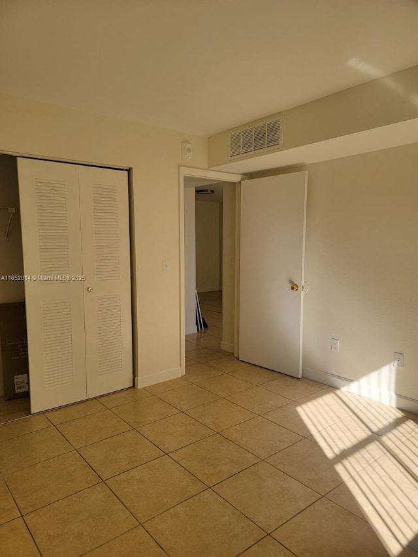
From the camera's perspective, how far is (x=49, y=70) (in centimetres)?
227

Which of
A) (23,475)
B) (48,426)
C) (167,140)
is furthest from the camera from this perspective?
(167,140)

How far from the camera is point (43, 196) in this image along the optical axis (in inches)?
115

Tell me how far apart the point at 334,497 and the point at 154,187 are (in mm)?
2763

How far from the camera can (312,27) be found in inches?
70.6

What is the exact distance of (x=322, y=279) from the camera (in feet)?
11.7

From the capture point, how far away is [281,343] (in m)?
3.85

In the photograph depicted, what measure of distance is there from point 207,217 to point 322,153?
6682 millimetres

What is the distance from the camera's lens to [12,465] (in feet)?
7.63

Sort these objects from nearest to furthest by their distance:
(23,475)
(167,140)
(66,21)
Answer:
(66,21), (23,475), (167,140)

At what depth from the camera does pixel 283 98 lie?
271 cm

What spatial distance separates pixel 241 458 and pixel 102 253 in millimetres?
1992

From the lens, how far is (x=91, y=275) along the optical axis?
3209 mm

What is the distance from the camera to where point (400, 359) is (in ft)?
9.93

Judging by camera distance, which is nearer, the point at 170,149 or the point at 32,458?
the point at 32,458

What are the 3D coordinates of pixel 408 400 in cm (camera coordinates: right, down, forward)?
(161, 98, 299)

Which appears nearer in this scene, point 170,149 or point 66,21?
point 66,21

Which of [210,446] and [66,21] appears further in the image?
[210,446]

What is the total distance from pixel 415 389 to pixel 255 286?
1.77m

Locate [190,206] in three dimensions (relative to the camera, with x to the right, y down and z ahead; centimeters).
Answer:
(-28, -106, 550)

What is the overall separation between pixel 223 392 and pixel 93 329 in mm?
1314

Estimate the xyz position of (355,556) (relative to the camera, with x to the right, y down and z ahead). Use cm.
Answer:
(66, 124, 166)

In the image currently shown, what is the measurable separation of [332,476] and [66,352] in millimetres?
2205
